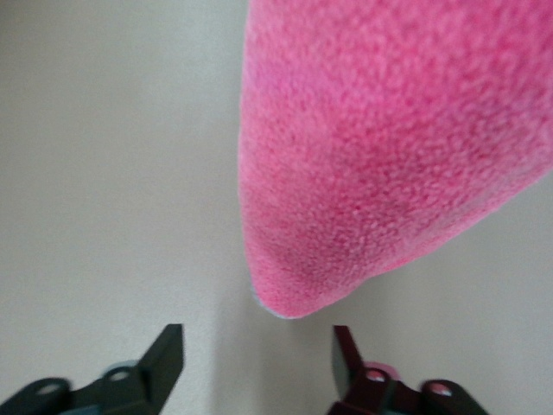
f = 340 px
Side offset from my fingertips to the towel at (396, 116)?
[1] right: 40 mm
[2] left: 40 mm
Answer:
1
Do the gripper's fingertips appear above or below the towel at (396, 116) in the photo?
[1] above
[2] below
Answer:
2
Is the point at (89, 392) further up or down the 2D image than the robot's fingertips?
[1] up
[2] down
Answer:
2
